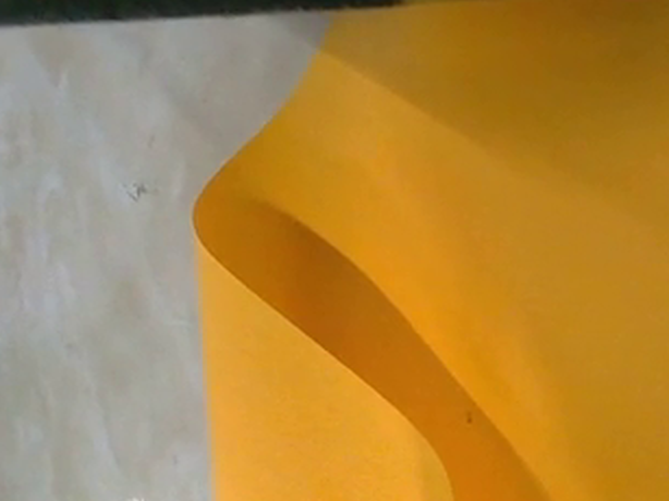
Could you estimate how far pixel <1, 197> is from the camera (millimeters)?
240
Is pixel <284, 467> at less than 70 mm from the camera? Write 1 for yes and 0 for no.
0
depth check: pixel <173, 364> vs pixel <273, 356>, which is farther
pixel <173, 364>
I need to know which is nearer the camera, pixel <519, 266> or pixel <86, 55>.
pixel <519, 266>
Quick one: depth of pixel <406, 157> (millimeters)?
119
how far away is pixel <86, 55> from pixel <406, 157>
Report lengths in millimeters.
109
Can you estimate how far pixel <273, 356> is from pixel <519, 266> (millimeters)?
47
